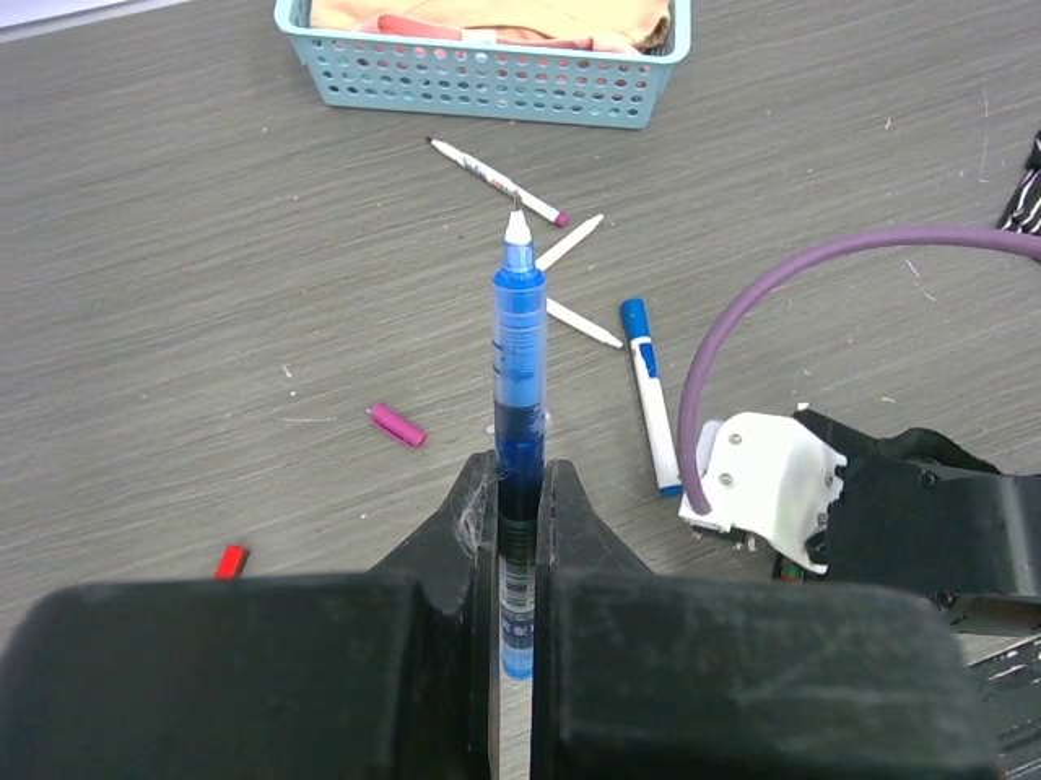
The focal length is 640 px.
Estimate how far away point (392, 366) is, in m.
0.457
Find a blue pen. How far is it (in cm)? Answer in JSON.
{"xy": [518, 283], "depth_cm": 10.2}
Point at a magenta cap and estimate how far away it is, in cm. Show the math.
Location: (387, 421)
Opposite edges: (373, 410), (422, 444)
Size in the image = sqrt((422 - 373)^2 + (444 - 410)^2) = 60 px
Real size ≈ 4.2 cm
Depth = focal length * real size / size in the image = 640 * 4.2 / 60 = 44.8 cm
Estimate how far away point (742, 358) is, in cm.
46.5
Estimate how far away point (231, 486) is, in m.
0.429
